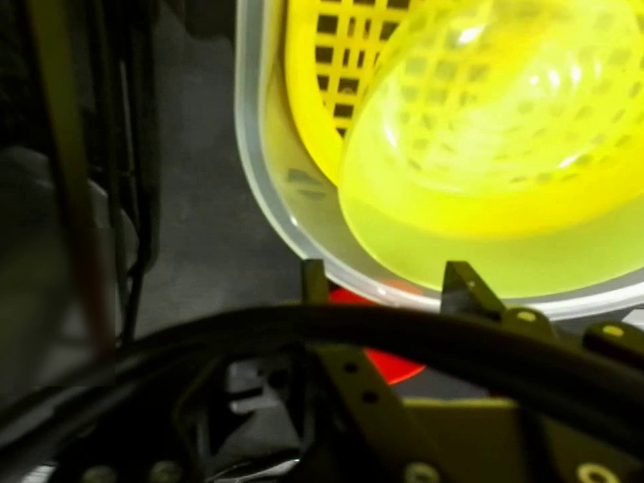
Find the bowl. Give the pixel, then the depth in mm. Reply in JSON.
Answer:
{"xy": [514, 147], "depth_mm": 196}

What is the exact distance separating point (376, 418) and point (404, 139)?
0.439 feet

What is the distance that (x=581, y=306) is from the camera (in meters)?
0.179

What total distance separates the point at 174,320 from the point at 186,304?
23 millimetres

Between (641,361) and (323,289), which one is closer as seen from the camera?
(641,361)

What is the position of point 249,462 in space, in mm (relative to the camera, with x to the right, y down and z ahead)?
(-77, 233, 515)

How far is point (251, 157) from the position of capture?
0.151 m

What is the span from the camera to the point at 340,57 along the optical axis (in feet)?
0.573

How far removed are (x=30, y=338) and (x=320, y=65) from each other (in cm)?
13.6

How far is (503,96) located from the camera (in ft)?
0.597

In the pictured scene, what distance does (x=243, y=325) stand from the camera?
114 mm

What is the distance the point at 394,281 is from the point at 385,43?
8.3 cm

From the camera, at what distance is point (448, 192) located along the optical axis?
20.8 cm

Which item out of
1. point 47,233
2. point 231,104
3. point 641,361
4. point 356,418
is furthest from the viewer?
point 231,104

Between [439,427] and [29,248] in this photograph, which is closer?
[439,427]

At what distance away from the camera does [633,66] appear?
0.174 metres

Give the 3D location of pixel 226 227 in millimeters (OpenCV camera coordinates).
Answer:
(-51, -8, 259)

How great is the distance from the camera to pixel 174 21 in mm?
179
